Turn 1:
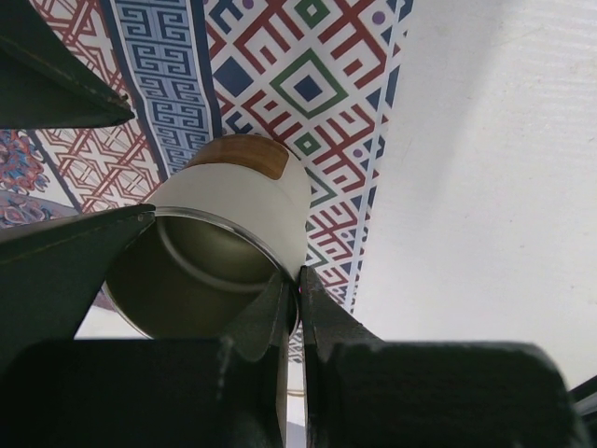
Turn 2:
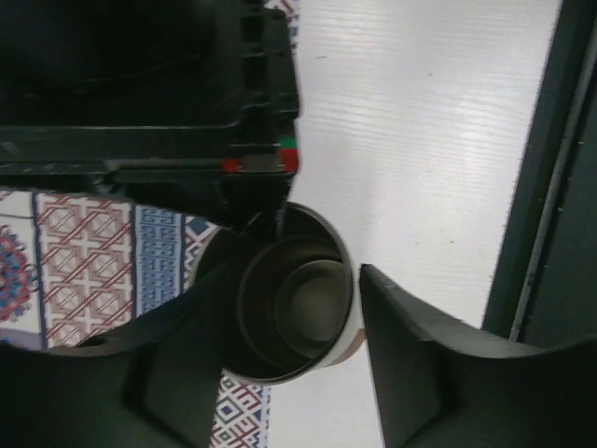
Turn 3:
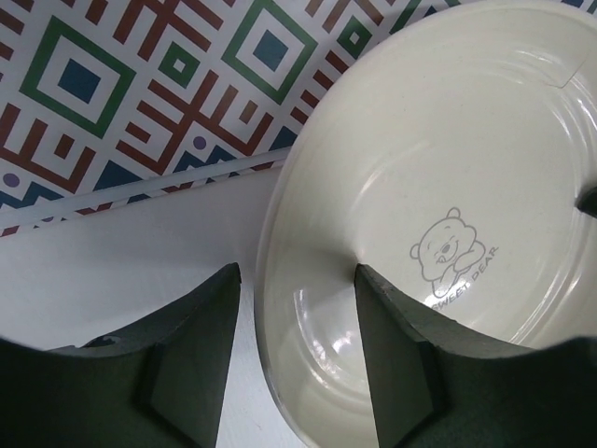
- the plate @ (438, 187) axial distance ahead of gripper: 0.03m.
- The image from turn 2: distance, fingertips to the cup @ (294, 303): 0.06m.
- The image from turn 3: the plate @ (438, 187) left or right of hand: Right.
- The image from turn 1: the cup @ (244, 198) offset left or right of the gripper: 0.02m to the left.
